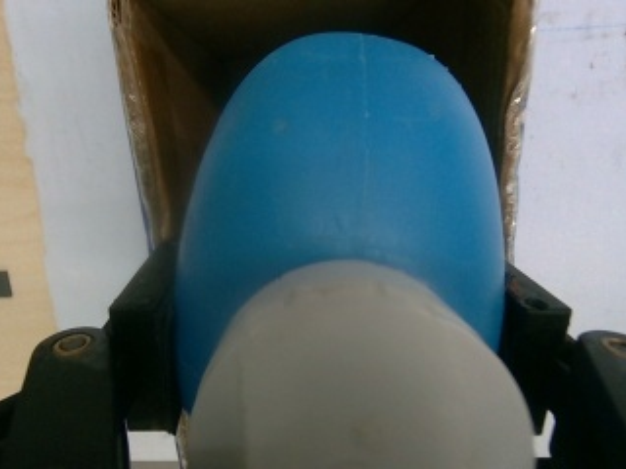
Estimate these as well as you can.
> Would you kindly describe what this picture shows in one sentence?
A black gripper holds a smooth blue object with a pale grey, rounded part over an open cardboard box on a light surface.
> Does the camera see the pale grey cap at (357, 382) from a shorter distance than the surface at (175, 376)? Yes or no?
Yes
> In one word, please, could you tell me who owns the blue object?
Unknown
> Depth to the surface at (65, 341), please. Measure in centimetres.
The surface at (65, 341) appears at a camera distance of 6.8 centimeters.
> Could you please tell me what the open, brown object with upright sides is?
A cardboard box
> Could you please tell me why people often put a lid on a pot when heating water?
A lid traps heat, so the water boils faster and uses less energy.
